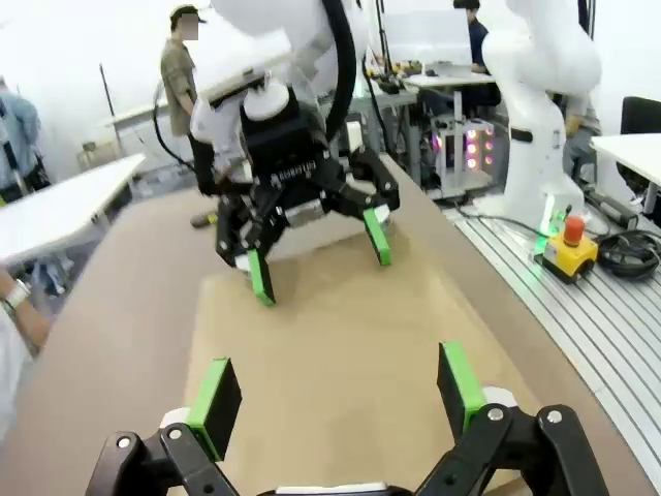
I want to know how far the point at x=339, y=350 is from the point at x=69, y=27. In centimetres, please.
406.5 centimetres
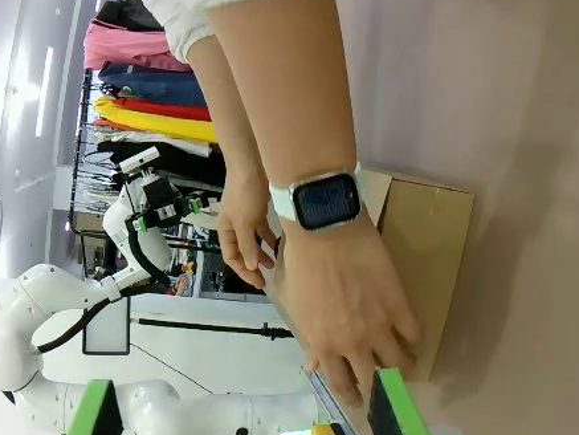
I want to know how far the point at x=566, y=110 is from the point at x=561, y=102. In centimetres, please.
0.9 centimetres
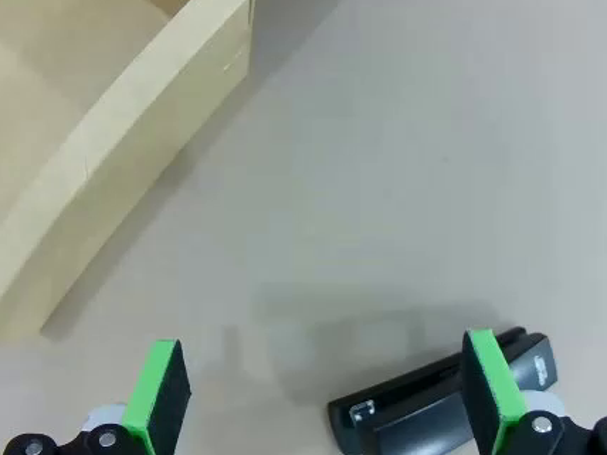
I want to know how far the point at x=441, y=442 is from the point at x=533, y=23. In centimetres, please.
26.2 centimetres
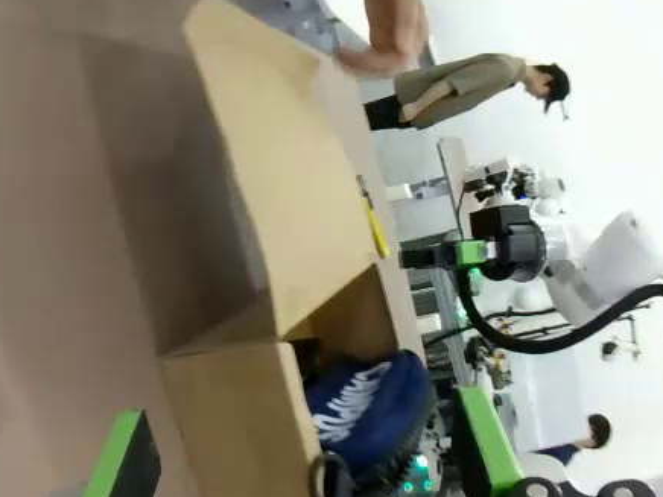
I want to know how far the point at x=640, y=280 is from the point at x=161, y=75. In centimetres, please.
58.9 centimetres
